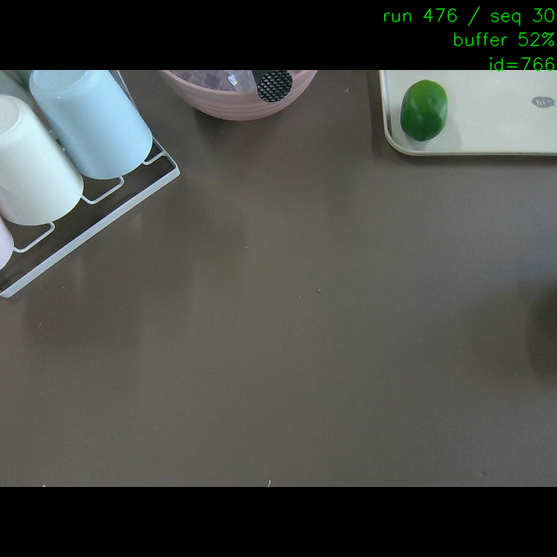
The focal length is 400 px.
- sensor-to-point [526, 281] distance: 17.0 inches
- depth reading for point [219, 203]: 17.6 inches
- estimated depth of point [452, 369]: 16.0 inches
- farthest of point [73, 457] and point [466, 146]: point [466, 146]
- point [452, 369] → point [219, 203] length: 11.8 inches
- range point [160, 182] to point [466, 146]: 13.9 inches
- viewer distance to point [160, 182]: 17.6 inches
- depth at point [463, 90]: 19.4 inches
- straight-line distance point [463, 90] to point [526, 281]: 9.6 inches
